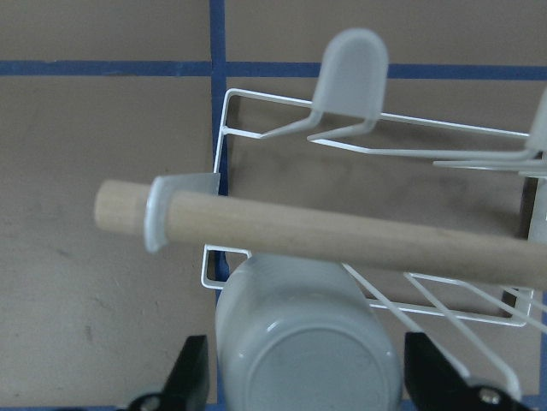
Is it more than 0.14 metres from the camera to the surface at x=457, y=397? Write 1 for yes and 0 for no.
0
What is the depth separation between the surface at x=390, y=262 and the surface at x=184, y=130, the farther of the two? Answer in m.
0.165 metres.
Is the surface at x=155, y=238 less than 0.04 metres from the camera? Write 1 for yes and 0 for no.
0
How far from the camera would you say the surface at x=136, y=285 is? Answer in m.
0.277 metres.
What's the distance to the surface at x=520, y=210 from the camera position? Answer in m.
0.283 metres.
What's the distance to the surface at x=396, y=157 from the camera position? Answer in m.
0.276 metres.
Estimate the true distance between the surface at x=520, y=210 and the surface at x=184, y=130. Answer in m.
0.243 metres.
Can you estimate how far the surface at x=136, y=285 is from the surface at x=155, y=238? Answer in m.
0.196 metres.
